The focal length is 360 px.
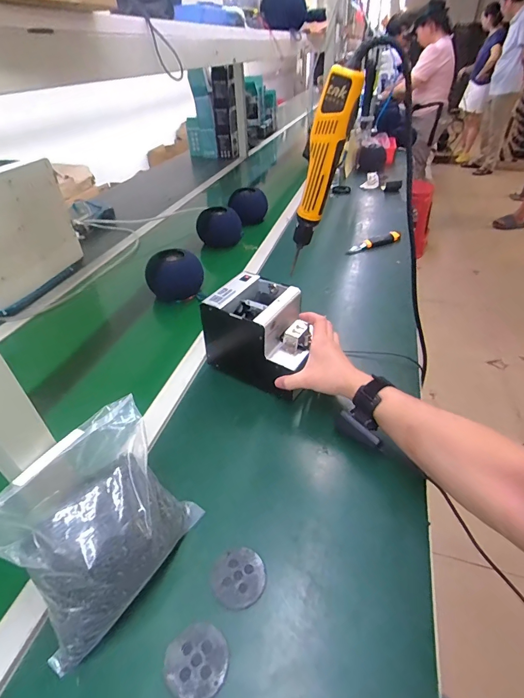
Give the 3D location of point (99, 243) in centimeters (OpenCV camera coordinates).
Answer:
(-51.6, -33.4, 115.6)

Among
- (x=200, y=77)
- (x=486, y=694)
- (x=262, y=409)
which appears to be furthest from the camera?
(x=200, y=77)

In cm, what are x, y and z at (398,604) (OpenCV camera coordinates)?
(14.9, 27.8, 39.7)

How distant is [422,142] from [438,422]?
2.564 meters

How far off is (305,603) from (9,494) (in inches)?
12.40

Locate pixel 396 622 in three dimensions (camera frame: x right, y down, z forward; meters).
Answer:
(0.142, 0.290, 0.385)

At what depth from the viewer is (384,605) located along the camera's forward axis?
0.396 meters

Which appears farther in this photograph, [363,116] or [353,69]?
[363,116]

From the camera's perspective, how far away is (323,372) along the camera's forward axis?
552mm

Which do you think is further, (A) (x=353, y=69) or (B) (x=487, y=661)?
(B) (x=487, y=661)

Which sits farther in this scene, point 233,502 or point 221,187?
point 221,187

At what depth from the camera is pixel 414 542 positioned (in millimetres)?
439

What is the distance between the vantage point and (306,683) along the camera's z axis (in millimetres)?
344

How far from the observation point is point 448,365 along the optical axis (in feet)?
5.095

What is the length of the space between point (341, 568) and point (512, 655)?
30.81 inches

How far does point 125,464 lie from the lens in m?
0.407

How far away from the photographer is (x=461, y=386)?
1510mm

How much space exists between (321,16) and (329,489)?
1.816 m

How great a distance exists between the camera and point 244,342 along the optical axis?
58.8 cm

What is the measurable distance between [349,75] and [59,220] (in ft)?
2.686

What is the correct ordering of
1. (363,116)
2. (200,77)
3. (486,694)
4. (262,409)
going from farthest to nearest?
(200,77) → (363,116) → (486,694) → (262,409)

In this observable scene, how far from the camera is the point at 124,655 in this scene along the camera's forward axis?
0.365 metres

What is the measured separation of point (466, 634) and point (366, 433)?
75.6cm
